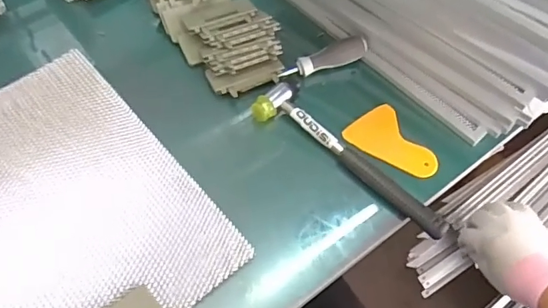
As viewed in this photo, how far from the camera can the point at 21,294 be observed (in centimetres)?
45.1

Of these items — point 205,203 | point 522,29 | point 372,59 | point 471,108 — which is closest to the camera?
point 522,29

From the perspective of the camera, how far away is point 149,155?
51.5 cm

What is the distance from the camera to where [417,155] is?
1.753 feet

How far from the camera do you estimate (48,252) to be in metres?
0.468

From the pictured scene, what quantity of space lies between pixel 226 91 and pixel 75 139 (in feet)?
0.545

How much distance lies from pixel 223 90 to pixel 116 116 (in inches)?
4.61

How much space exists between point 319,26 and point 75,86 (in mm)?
299

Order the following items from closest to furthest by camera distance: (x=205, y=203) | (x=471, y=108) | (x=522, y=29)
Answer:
(x=522, y=29), (x=205, y=203), (x=471, y=108)

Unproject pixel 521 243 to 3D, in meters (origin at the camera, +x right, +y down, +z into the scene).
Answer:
(0.280, 0.101, 0.537)

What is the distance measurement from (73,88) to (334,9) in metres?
0.316

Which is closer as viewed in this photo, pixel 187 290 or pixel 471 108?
pixel 187 290

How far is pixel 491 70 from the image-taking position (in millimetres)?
490

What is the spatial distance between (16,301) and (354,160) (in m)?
0.340

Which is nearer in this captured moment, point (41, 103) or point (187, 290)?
point (187, 290)

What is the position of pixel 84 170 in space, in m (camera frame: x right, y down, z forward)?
(-0.189, 0.016, 0.508)

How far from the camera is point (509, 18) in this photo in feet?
1.423

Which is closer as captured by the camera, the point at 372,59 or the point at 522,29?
the point at 522,29

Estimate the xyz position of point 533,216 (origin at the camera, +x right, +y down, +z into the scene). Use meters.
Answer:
(0.315, 0.076, 0.579)

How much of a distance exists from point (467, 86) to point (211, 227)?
0.315 metres

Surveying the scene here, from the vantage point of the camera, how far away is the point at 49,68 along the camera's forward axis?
1.895ft

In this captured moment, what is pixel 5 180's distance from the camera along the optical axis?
1.644 ft

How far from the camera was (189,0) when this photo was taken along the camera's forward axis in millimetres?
597
